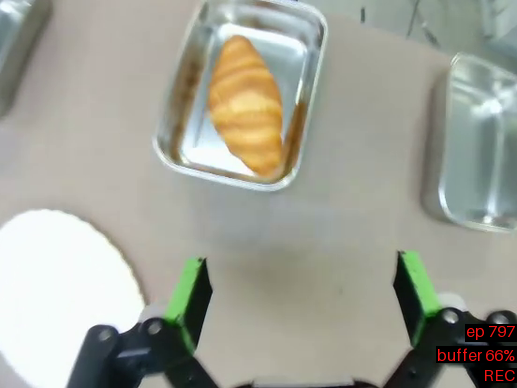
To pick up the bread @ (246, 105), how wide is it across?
2.7 inches
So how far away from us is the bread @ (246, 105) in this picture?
Maybe 11.6 inches.
